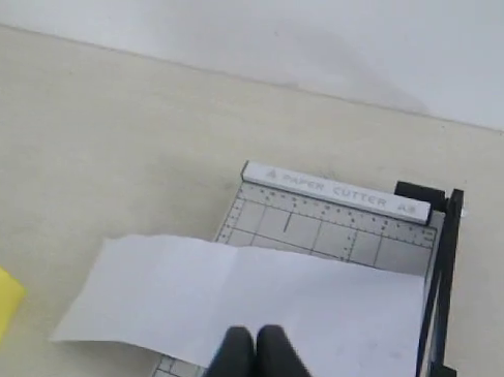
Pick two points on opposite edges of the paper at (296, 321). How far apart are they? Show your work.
True size ≈ 29.2 cm
Edges: (89, 275), (416, 348)
Size in the image = √((416 - 89)² + (348 - 275)²) = 335 px
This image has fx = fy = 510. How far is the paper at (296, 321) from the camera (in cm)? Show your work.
Distance = focal length · true size / size in the image = 510 · 29.2 / 335 = 44.5 cm
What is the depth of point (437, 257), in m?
0.402
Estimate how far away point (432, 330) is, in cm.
37.6
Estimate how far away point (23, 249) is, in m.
0.500
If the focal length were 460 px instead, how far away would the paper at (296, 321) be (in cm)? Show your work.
Distance = focal length · true size / size in the image = 460 · 29.2 / 335 = 40.1 cm
